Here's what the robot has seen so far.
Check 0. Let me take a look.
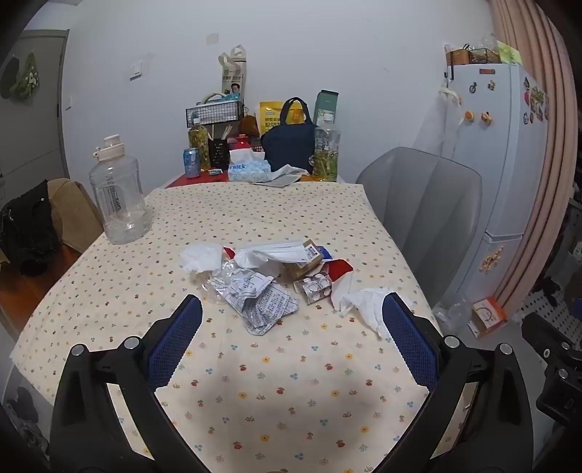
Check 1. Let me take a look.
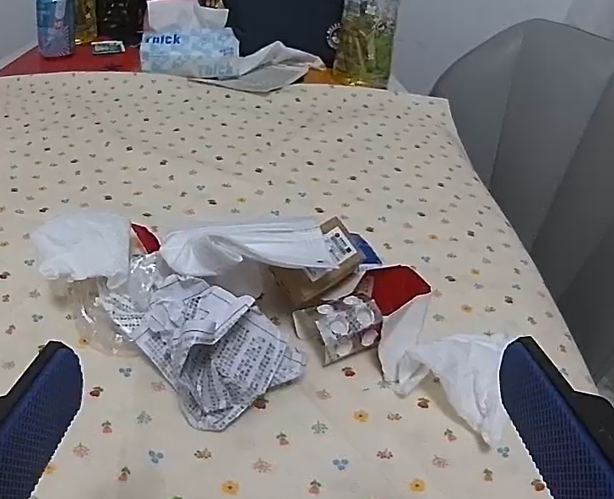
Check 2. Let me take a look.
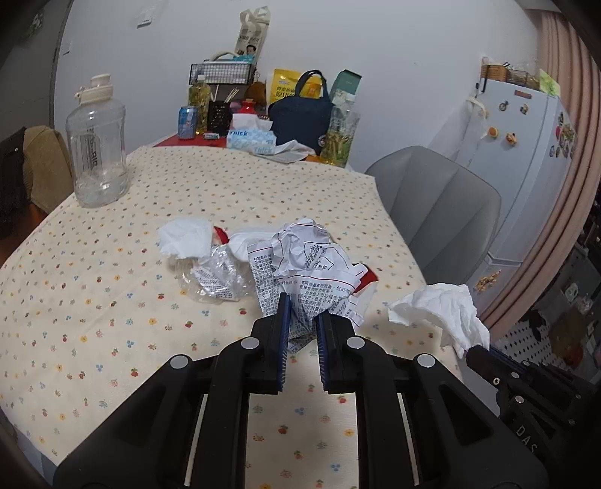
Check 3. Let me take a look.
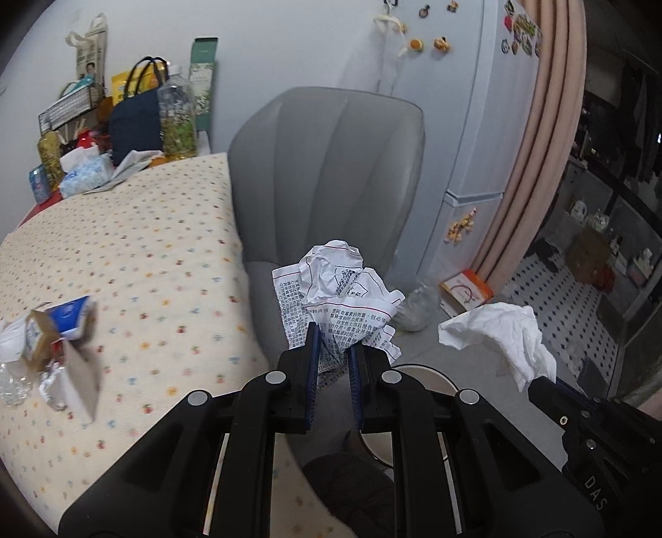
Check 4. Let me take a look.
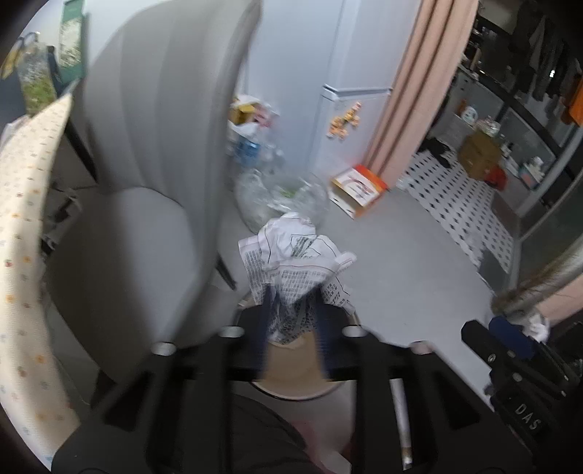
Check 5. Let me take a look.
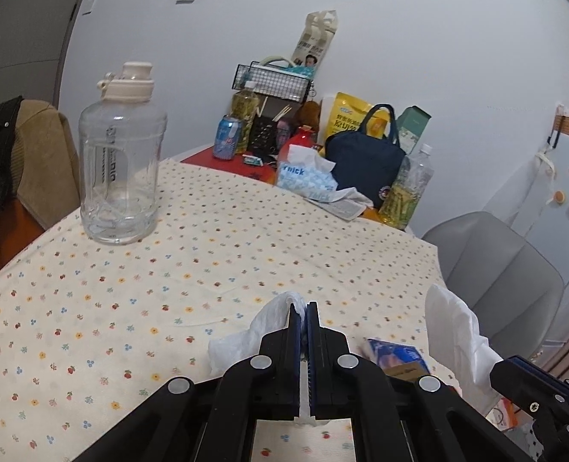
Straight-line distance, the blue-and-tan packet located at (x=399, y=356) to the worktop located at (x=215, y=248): 0.273 m.
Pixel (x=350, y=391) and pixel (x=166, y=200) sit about 0.445 m from each other.
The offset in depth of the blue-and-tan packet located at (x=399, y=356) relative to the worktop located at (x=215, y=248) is -0.117 m.
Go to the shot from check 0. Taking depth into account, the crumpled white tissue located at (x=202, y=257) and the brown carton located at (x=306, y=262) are 0.145 m apart.
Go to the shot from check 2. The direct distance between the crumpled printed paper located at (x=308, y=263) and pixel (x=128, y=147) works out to 1.328 m.
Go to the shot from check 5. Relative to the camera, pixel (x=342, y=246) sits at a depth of 0.470 m.
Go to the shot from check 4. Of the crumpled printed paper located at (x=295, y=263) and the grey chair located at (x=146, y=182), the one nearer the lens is the crumpled printed paper.
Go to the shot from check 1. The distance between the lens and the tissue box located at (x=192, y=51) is 0.657 m.
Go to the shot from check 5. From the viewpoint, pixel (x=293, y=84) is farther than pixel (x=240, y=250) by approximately 0.409 m.
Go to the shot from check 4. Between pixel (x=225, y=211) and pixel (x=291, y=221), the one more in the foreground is pixel (x=291, y=221).
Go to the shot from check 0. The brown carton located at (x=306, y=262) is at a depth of 0.289 m.
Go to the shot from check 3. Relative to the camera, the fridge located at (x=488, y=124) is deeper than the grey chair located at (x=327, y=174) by 0.121 m.
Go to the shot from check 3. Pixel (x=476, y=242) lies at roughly 1.119 m from the camera.
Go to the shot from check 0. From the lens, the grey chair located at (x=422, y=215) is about 0.646 m away.
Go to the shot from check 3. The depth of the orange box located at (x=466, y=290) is 1.148 m.
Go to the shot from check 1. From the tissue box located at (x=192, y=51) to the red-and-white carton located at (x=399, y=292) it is 0.505 m.
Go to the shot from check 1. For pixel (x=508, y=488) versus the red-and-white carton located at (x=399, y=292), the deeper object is the red-and-white carton located at (x=399, y=292).
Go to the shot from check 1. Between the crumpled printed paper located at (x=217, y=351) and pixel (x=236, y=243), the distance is 0.056 m.
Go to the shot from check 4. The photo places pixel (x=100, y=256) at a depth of 0.358 m.
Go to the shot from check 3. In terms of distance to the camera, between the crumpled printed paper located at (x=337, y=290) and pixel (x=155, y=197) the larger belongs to pixel (x=155, y=197).
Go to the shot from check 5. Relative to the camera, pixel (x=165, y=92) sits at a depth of 0.940 m.
